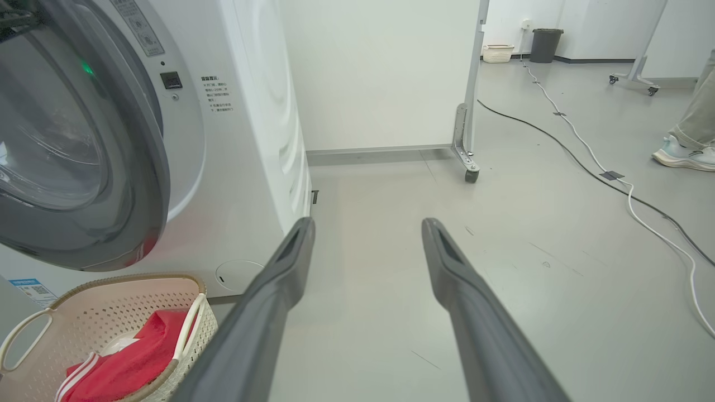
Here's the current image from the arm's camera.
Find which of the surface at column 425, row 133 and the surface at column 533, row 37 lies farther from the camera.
That's the surface at column 533, row 37.

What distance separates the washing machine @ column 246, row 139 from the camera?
38.4 centimeters.

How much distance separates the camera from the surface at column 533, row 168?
It's 100.5 centimeters away.

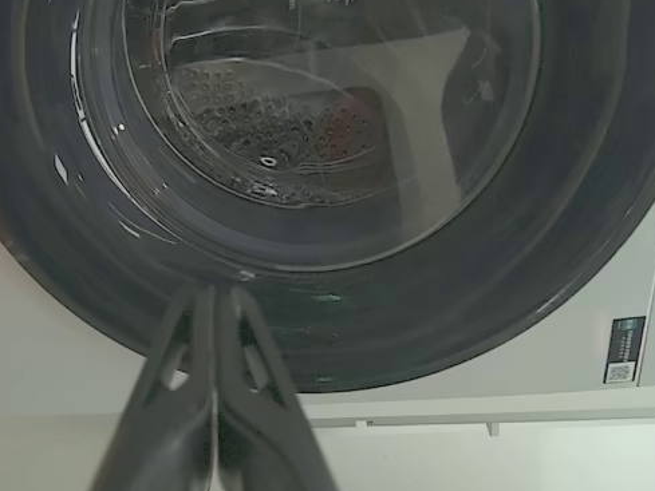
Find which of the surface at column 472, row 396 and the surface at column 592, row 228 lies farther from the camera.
That's the surface at column 472, row 396.

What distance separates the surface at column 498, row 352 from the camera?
52.9 centimeters.

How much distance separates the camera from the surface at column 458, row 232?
It's 47.8 centimeters away.

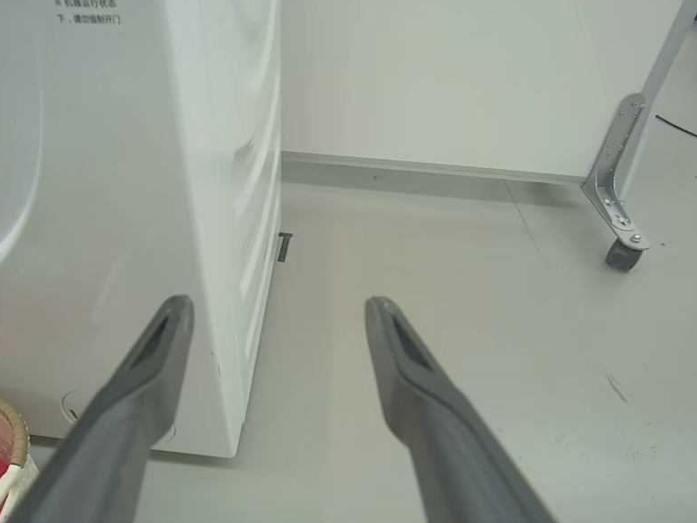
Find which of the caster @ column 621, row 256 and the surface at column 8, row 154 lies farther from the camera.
That's the caster @ column 621, row 256.

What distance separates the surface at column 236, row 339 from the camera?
39.0 centimeters.

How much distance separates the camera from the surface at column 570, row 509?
It's 44.8 centimeters away.

